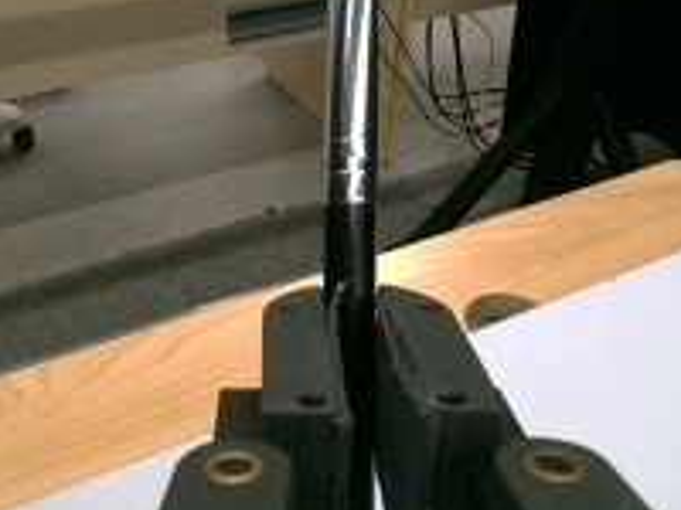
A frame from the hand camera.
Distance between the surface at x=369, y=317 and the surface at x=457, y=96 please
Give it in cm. 183.5
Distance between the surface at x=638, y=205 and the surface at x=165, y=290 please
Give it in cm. 99.3
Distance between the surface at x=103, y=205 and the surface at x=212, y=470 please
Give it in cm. 158.1
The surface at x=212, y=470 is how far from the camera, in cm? 6.9
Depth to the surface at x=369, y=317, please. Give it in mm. 109
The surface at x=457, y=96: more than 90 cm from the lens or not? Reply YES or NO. YES
